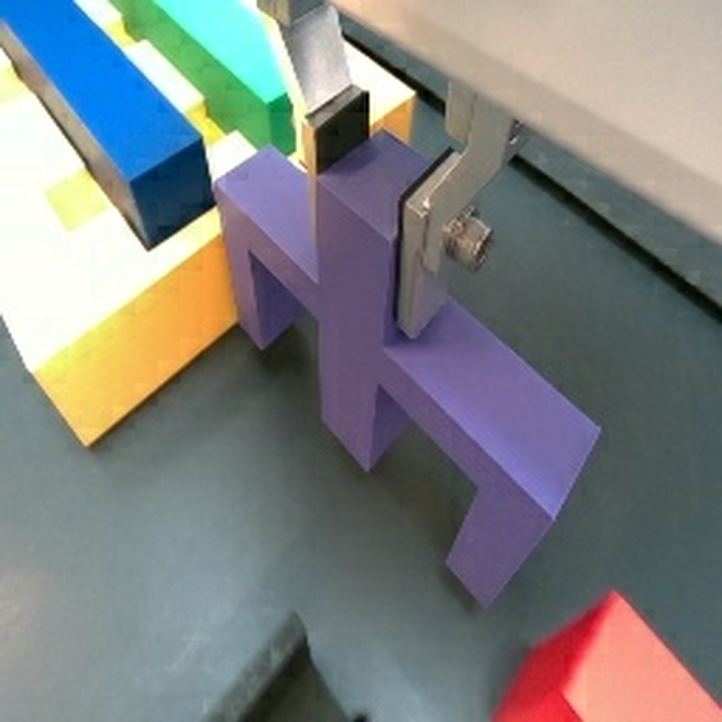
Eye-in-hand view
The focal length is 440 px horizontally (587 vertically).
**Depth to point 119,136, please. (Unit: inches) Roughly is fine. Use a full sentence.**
The z-distance from the camera to point 119,136 is 8 inches.

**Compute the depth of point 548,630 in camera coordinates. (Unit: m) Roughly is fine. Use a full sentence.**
The z-distance from the camera to point 548,630 is 0.19 metres.

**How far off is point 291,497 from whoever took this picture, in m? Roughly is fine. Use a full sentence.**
Point 291,497 is at a depth of 0.21 metres.

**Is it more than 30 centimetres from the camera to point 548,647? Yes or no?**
No

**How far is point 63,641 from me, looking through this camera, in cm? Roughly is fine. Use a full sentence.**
The distance from the camera to point 63,641 is 18 centimetres.

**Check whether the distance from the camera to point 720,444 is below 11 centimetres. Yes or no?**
No

